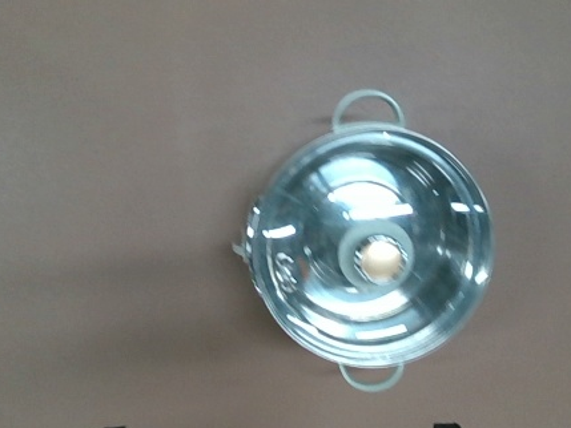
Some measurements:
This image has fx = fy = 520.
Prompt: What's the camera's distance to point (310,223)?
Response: 587 millimetres

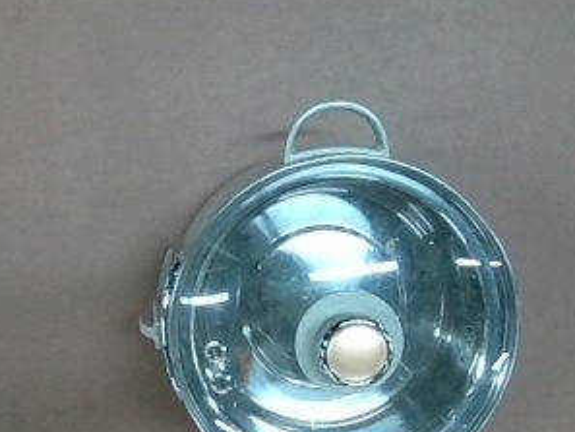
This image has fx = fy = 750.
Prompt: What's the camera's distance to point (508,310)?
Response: 538 millimetres

